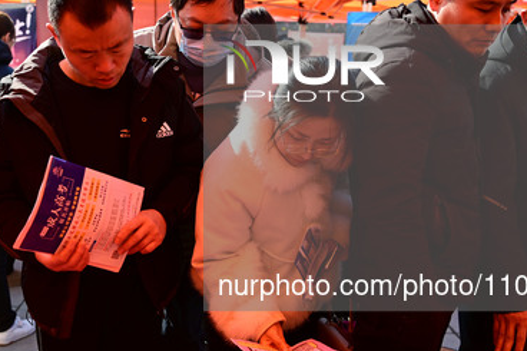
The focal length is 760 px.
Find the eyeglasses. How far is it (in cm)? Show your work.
Location: (211, 30)
Edge pixels: (181, 30), (238, 32)
Size in pixels = sqrt((238 - 181)^2 + (32 - 30)^2) = 57 px
Real size: about 15.4 cm
Distance = focal length * real size / size in pixels = 760 * 15.4 / 57 = 205.3 cm
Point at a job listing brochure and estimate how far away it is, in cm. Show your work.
Location: (80, 212)
Edge pixels: (27, 218), (141, 207)
Size in pixels = sqrt((141 - 27)^2 + (218 - 207)^2) = 115 px
Real size: about 22.3 cm
Distance = focal length * real size / size in pixels = 760 * 22.3 / 115 = 147.4 cm
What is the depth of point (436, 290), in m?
1.651
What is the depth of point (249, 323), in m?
1.546
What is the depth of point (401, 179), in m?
1.569
